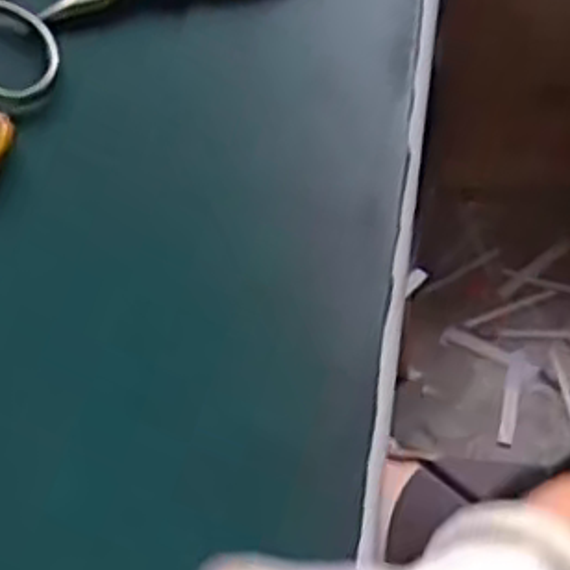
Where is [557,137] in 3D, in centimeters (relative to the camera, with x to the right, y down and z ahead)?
(31.1, -16.8, 126.7)

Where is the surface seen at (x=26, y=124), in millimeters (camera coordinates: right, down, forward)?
(-113, -70, 475)

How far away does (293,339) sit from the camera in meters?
0.449

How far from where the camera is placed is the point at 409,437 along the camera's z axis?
4.015ft

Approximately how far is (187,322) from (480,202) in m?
0.942

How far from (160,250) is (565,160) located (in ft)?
3.045

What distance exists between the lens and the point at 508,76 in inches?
47.27

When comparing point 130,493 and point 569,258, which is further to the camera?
point 569,258

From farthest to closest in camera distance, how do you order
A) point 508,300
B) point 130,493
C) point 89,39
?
1. point 508,300
2. point 89,39
3. point 130,493

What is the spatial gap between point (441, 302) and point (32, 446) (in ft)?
2.924

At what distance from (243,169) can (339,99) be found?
54 millimetres

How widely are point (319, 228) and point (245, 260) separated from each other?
0.111 ft

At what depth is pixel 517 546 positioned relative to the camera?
0.261 m

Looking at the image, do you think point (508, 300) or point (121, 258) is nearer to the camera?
point (121, 258)

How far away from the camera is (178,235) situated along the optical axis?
45.8 centimetres

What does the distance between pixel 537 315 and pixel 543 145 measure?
0.642 ft

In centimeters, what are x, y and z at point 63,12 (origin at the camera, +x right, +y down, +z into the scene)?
(-10.5, -12.9, 51.2)

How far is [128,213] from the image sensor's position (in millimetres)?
456

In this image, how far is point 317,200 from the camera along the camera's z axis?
46.5 centimetres

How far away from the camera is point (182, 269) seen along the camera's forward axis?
45.5 centimetres

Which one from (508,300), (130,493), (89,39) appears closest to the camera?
(130,493)

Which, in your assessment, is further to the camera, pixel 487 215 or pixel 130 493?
pixel 487 215

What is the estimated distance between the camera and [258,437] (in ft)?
1.429
